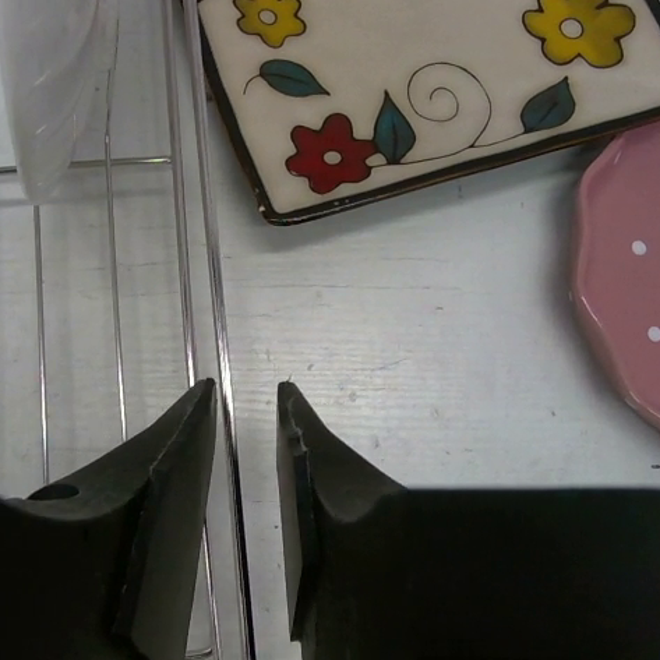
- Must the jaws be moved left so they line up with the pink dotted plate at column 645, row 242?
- no
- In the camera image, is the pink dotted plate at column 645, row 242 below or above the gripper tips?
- In the camera image, the pink dotted plate at column 645, row 242 is above the gripper tips.
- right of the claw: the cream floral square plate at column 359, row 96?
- yes
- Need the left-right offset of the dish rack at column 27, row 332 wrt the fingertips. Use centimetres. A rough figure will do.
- Just about 10 cm left.
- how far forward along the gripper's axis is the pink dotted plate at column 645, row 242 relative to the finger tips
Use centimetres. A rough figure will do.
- About 11 cm.
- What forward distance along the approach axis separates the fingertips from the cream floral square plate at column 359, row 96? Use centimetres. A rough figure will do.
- I'd say 16 cm.
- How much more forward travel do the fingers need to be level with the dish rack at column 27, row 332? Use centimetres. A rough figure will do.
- It's 7 cm.
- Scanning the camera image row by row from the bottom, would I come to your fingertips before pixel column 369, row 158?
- Yes.
